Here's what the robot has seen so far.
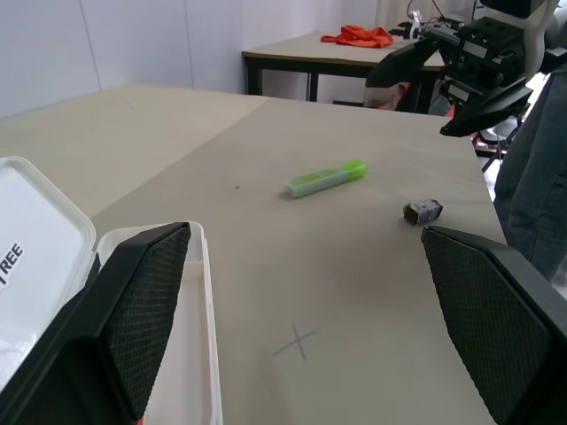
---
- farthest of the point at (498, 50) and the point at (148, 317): The point at (498, 50)
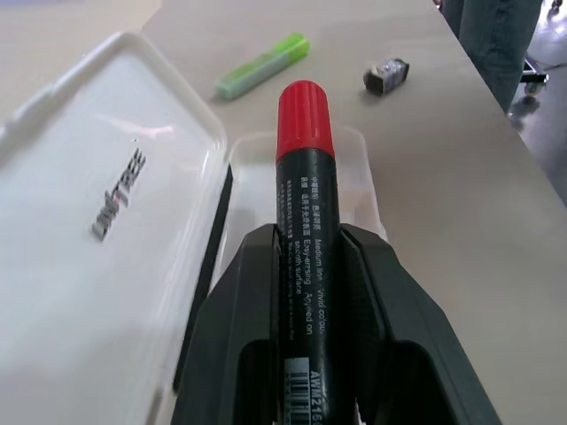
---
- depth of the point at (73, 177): 12.5 centimetres
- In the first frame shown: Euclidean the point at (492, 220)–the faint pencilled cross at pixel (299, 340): 26.5 centimetres
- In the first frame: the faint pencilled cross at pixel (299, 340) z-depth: 22.9 centimetres
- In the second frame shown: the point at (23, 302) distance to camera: 10.0 centimetres
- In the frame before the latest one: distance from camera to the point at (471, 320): 7.8 centimetres
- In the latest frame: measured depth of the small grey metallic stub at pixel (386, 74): 27.4 centimetres
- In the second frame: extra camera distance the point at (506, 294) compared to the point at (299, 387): 8.0 centimetres
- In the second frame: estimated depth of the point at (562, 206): 18.0 centimetres
